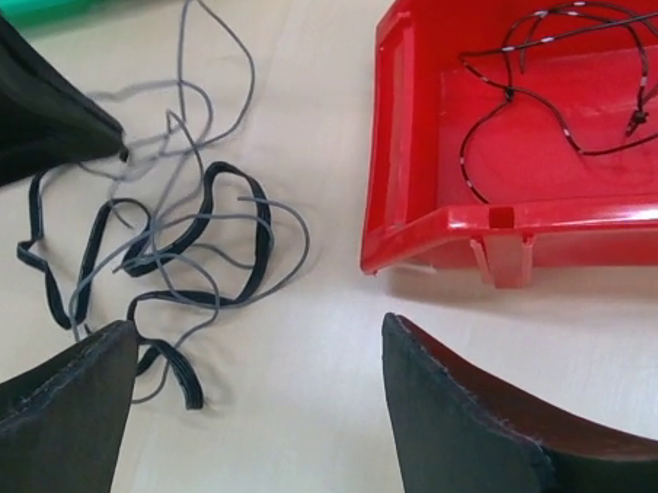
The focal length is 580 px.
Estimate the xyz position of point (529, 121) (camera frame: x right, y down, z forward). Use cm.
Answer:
(8.9, -5.6, 26.6)

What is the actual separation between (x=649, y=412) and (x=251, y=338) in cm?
16.6

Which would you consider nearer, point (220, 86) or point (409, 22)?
point (409, 22)

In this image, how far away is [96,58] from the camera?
371 mm

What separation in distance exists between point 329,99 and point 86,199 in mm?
157

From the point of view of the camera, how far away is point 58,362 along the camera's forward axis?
106 mm

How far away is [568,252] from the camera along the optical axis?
21.3cm

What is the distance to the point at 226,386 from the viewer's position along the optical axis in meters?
0.271

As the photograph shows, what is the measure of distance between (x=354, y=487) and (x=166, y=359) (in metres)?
0.106

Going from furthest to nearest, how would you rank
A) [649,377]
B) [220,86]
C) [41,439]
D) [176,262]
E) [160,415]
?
1. [220,86]
2. [176,262]
3. [160,415]
4. [649,377]
5. [41,439]

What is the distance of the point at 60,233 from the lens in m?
0.334

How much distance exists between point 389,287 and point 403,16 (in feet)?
0.385

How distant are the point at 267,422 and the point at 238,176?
0.129 m

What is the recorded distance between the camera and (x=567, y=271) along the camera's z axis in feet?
0.798

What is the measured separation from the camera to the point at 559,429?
0.079 m

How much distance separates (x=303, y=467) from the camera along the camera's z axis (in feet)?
0.816

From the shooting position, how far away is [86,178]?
34.1 cm

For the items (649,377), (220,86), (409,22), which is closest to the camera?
(649,377)

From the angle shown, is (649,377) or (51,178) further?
(51,178)

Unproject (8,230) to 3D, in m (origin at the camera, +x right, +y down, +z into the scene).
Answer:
(-0.204, -0.010, 0.348)

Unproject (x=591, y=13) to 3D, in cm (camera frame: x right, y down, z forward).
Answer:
(10.7, -9.5, 24.6)

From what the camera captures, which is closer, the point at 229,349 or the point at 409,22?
the point at 409,22

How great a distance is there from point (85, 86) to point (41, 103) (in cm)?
16.4
